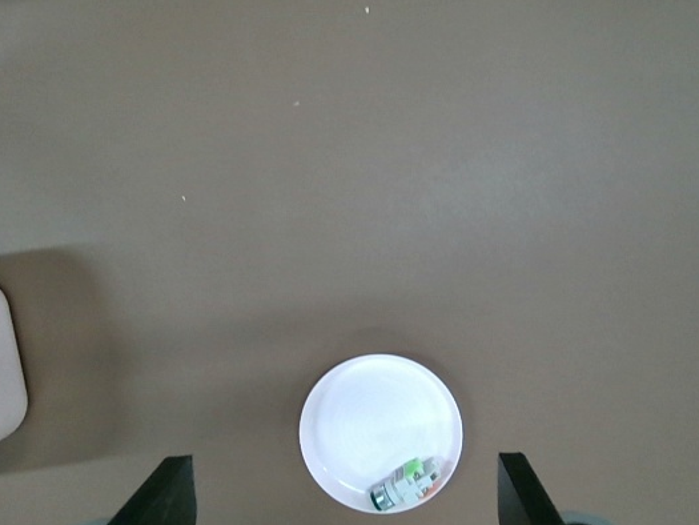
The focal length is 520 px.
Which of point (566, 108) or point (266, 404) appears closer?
point (566, 108)

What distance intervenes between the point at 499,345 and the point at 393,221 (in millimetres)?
185

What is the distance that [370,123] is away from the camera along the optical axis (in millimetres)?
577

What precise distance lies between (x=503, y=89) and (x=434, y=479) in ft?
1.44

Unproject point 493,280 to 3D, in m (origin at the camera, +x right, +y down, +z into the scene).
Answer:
(0.162, 0.020, 0.571)

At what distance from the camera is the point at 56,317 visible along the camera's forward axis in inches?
24.50

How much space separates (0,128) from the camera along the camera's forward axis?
61.9 centimetres

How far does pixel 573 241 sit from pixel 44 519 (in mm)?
708

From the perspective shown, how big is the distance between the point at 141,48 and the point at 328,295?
34.9 cm

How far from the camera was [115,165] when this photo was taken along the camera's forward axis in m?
0.61

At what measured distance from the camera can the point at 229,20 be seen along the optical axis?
0.59 meters

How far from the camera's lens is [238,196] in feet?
1.95

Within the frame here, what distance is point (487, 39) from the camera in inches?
22.07

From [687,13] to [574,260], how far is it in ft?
0.95

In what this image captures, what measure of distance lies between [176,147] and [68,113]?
0.13 m

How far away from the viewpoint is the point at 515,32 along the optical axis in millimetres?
557

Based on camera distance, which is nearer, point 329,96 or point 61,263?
point 329,96

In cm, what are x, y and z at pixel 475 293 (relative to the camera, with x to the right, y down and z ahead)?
(14.3, 3.6, 57.4)

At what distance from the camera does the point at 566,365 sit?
56.7cm

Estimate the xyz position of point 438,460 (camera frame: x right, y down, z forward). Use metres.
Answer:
(0.102, 0.227, 0.577)
